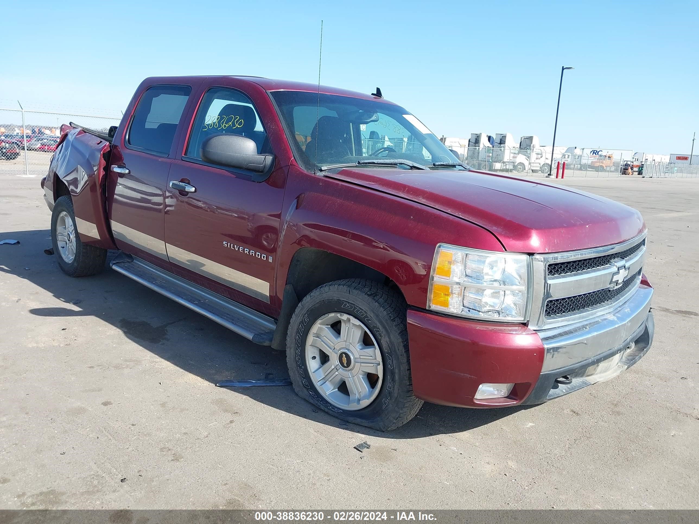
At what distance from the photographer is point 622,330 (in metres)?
2.95

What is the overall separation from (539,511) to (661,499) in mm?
605

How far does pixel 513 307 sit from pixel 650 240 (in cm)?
842

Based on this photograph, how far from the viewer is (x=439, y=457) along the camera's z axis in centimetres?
280

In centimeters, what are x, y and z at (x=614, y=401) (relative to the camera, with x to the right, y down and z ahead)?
(166, 88, 352)

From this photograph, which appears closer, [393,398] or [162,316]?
[393,398]

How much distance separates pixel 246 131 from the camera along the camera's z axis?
3.71 meters

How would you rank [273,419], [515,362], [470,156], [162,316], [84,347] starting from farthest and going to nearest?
[470,156], [162,316], [84,347], [273,419], [515,362]

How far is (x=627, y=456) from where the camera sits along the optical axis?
2.90 metres

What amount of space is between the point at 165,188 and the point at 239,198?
2.85ft

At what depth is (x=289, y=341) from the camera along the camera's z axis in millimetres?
3252

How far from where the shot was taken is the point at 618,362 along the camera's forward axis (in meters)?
3.13

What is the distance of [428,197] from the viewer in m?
2.81

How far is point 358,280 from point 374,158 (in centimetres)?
103

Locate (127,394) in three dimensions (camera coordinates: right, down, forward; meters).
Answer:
(-1.29, 0.77, 3.27)

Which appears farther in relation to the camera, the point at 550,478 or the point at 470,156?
the point at 470,156

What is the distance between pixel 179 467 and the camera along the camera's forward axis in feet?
8.49

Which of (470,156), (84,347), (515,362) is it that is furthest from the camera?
(470,156)

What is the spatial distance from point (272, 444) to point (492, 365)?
1165 mm

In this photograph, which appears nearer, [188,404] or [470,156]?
[188,404]

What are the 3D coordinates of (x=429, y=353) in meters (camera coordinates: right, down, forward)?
(0.37, 0.42, 2.60)

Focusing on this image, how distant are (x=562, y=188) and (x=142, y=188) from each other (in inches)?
119

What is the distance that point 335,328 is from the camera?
10.4ft
